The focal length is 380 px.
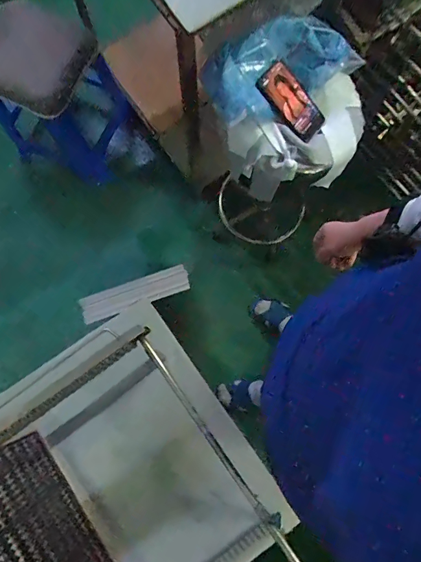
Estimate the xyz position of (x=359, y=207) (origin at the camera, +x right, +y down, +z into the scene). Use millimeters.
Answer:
(395, -194, 1006)

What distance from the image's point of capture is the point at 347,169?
34.75 inches

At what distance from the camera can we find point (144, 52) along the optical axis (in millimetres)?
930

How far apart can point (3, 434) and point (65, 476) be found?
27.9cm

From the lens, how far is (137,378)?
2.851 feet

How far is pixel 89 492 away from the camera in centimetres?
81.8

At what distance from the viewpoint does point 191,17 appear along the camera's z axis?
2.704 ft

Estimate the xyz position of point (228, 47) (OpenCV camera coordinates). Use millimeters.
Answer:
(36, -472, 770)

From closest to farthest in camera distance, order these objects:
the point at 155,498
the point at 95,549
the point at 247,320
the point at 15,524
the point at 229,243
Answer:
the point at 15,524, the point at 95,549, the point at 155,498, the point at 229,243, the point at 247,320

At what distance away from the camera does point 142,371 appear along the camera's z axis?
0.868 meters

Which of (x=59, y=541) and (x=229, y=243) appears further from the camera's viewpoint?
(x=229, y=243)

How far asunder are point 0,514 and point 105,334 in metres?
0.320

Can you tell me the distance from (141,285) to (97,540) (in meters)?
0.572

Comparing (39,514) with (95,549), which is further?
(95,549)

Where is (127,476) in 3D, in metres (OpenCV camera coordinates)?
(-0.183, 0.432, 0.846)

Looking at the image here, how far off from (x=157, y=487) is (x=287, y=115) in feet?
2.821

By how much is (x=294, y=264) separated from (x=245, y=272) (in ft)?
0.568

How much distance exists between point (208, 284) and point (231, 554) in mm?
818

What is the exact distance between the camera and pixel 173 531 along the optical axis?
82.3cm

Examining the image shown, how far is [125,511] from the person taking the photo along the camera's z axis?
82.4cm

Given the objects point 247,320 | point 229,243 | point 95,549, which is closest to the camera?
point 95,549

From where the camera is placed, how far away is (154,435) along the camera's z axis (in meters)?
0.871

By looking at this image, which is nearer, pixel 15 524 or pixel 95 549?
pixel 15 524
